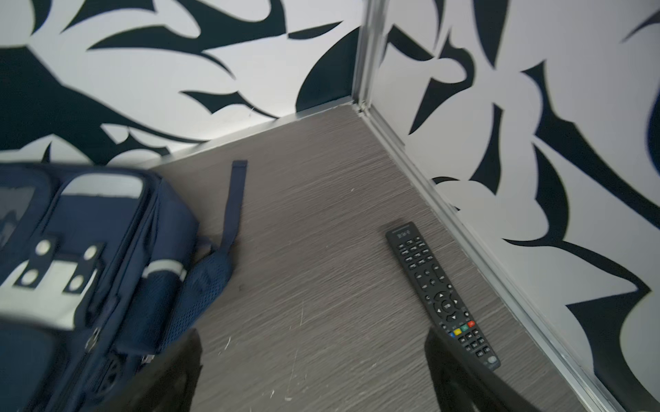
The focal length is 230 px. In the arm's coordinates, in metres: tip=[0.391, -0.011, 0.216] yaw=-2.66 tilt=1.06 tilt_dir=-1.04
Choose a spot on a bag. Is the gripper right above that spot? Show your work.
Bag: at (104, 294)
Going straight down, the gripper lands at: (329, 360)
Error right in the picture ≈ -0.249 m
Error up in the picture ≈ 0.059 m
Picture right, in the arm's axes = (cos(yaw), sin(yaw)) = (cos(-2.66), sin(-2.66)) = (-0.886, -0.463)
Picture up, in the arm's axes = (-sin(yaw), cos(yaw)) = (0.463, -0.886)
Move = error right × picture right + error up × picture up = -0.249 × (-0.886, -0.463) + 0.059 × (0.463, -0.886) = (0.248, 0.063) m
New position = tip + move = (0.391, -0.011) + (0.248, 0.063) = (0.639, 0.052) m
Distance to move = √(0.248² + 0.063²) = 0.256 m
Lined up (within 0.02 m)? 0.256 ≥ 0.02, so no
